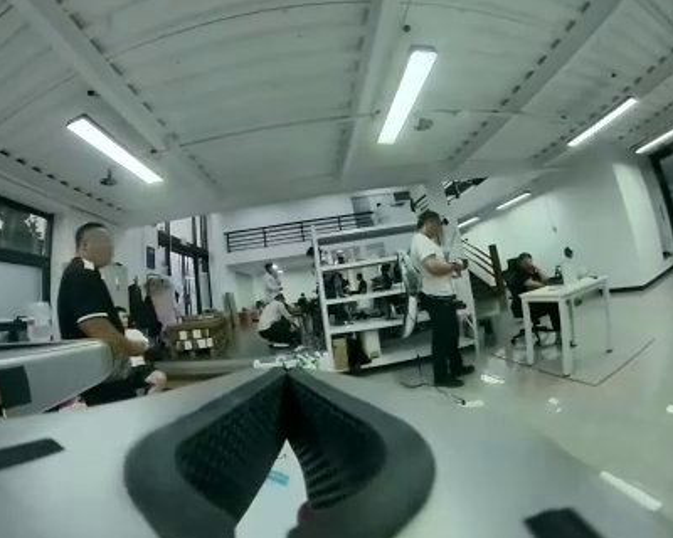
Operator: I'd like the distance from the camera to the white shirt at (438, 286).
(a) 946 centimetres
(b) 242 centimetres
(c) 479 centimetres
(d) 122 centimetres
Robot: (b)
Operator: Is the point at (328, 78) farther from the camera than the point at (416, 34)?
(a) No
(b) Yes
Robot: (b)
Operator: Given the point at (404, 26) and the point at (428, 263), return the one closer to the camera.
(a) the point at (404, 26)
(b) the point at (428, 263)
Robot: (a)
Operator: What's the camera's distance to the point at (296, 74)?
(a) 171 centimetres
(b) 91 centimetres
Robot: (a)
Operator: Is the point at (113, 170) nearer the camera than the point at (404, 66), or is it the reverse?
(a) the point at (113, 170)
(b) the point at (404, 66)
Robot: (b)
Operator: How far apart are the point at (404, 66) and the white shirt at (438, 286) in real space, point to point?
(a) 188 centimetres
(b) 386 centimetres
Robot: (a)
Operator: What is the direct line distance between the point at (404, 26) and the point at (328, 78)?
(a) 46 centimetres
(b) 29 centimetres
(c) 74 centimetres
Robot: (c)
